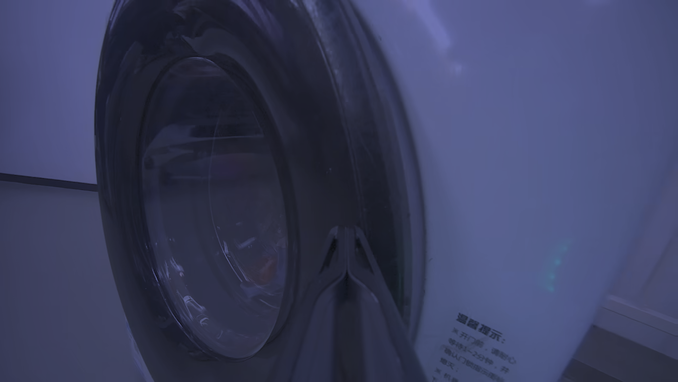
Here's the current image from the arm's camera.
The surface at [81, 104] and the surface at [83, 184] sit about 36.3 cm from each other.
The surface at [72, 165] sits 115.2 cm from the camera.
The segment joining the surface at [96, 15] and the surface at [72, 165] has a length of 66.9 cm.
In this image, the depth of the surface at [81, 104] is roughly 109.9 cm.
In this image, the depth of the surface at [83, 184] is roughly 117.5 cm.
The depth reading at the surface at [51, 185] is 111.3 cm.
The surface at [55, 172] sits 114.0 cm from the camera.
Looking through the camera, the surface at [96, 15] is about 102.5 cm away.
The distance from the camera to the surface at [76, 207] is 101.5 cm.
